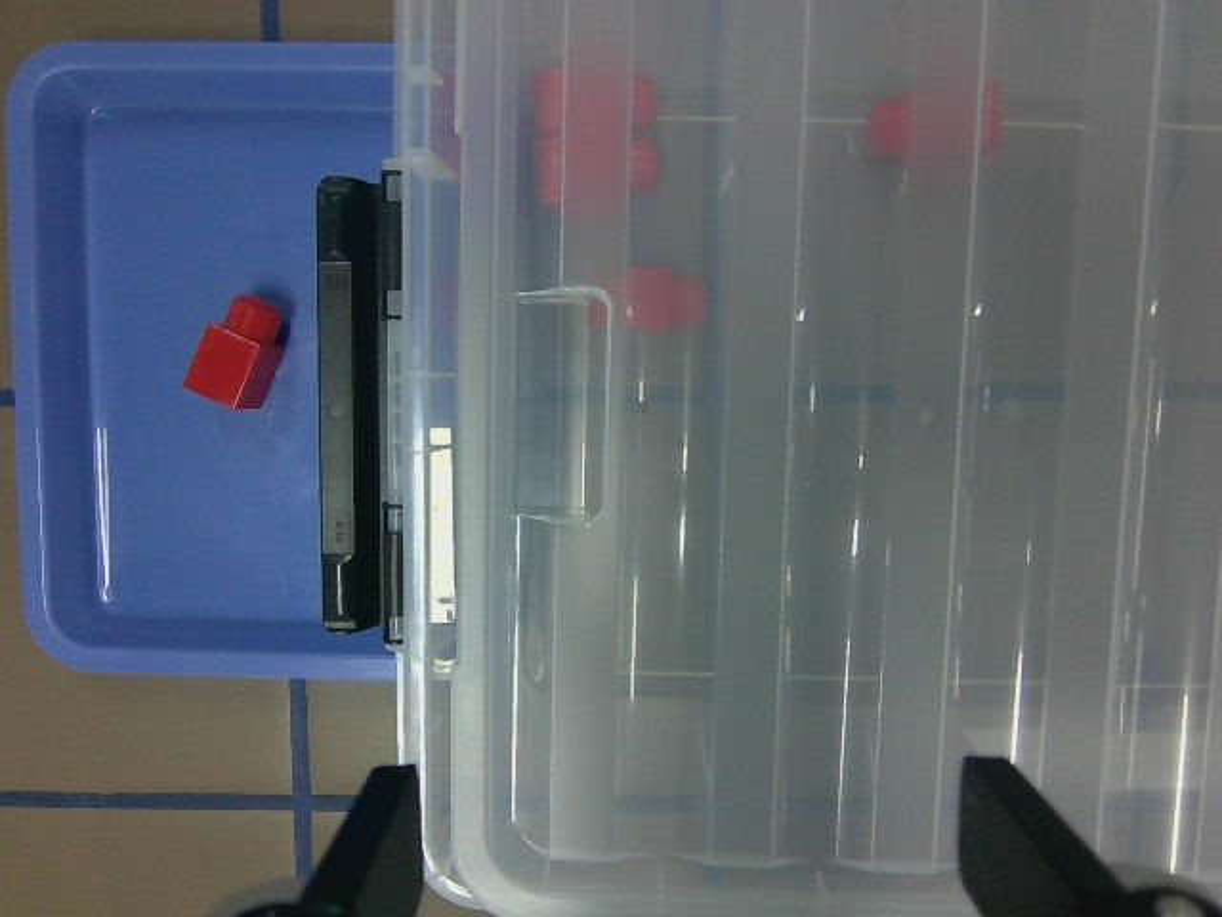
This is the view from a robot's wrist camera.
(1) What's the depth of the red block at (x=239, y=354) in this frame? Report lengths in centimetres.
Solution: 45.4
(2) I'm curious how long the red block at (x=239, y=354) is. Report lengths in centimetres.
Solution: 5.8
